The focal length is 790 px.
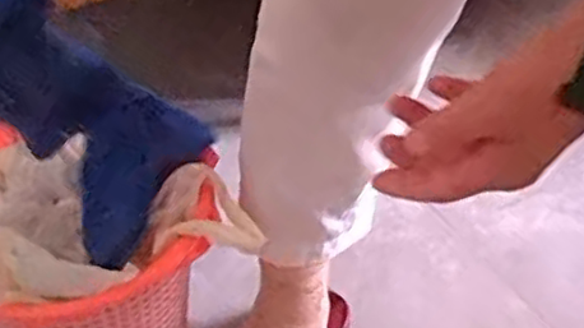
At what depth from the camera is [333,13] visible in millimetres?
535

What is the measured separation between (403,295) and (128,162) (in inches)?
15.62

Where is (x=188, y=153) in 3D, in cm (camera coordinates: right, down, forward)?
(-9.0, -0.9, 68.1)

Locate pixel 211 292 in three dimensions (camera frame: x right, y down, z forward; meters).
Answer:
(-0.093, 0.147, 0.893)

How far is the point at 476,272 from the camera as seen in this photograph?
37.31 inches

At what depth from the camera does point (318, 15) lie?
54.0cm

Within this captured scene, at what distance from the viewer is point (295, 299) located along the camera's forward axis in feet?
2.440

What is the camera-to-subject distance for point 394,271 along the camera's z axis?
3.039 ft

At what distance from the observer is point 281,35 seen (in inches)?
22.26

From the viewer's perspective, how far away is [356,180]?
0.678 meters

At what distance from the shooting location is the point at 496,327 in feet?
2.954

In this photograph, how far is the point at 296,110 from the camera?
0.590m

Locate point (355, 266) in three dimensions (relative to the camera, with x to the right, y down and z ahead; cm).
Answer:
(7.0, 11.7, 91.4)
